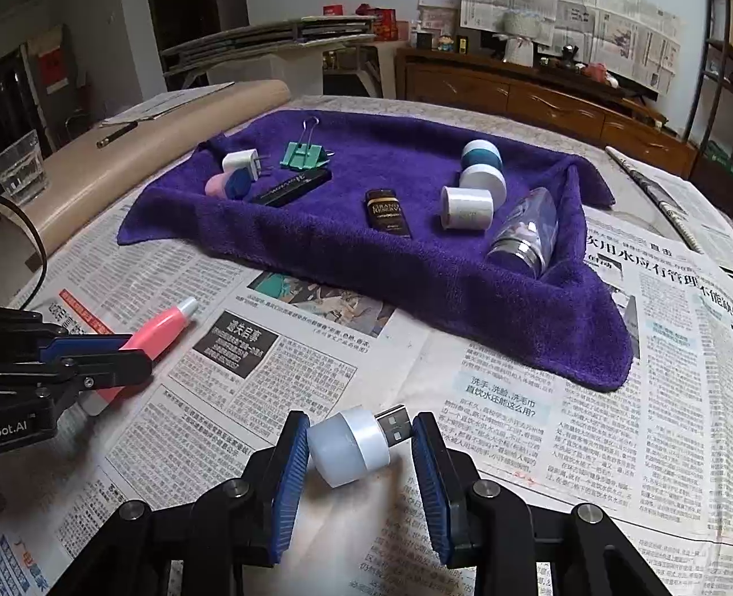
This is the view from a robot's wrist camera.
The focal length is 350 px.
How far back is the black bar at pixel (291,187) relative to the towel at pixel (411,286), as seen by the camera (cm)? Round it. Answer in JSON.
Answer:
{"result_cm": 9}
Distance from camera: which is greater, the point at (333,456) or the point at (216,385)? Answer in JSON.
Answer:
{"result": "point at (216,385)"}
dist the dark lipstick case at pixel (387,213) to the white plug at pixel (241,162) (cm)? Round it. Answer in JSON.
Answer:
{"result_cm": 15}
The dark lipstick case at pixel (387,213) closer than 12 cm to the lens? Answer in JSON.
Answer:
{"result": false}
